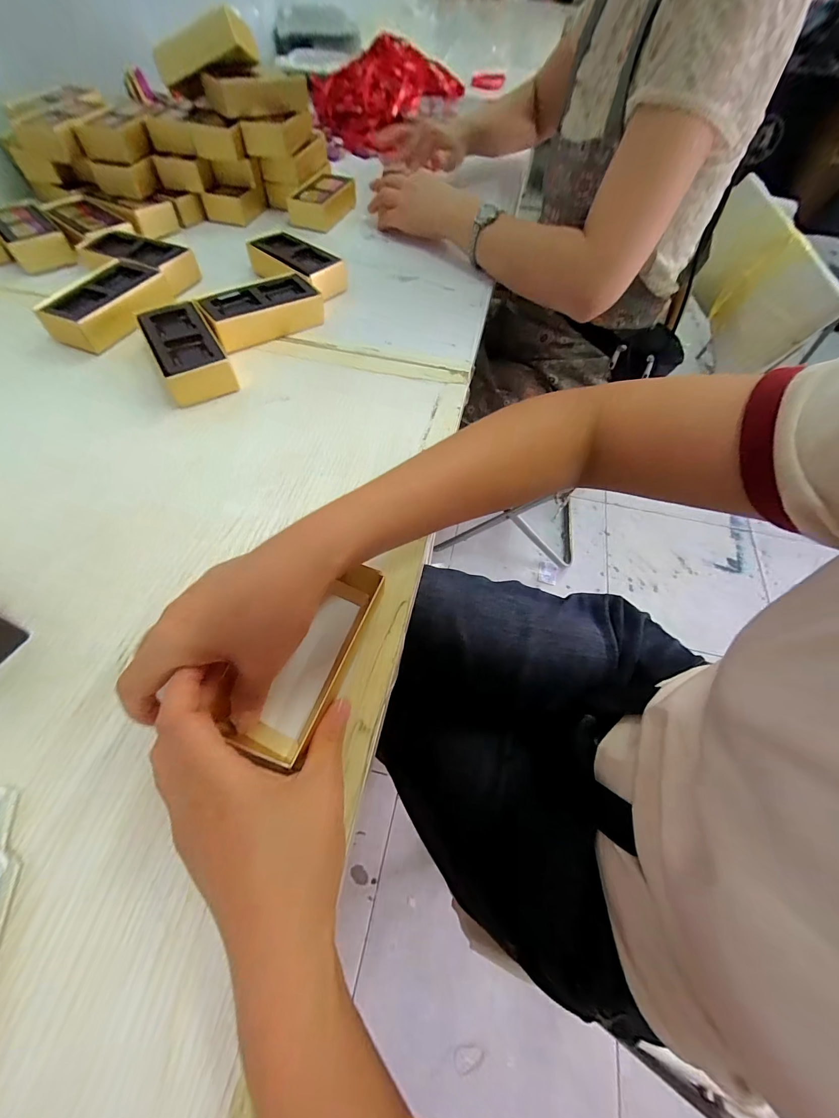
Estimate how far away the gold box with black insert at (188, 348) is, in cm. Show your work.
Edges: (168, 306), (209, 401)
Actual size ≈ 9.9 cm
Size in pixels = √((209 − 168)² + (401 − 306)²) = 103 px
Focal length ≈ 390 px
Depth = focal length × actual size ÷ size in pixels = 390 × 9.9 ÷ 103 = 37.5 cm
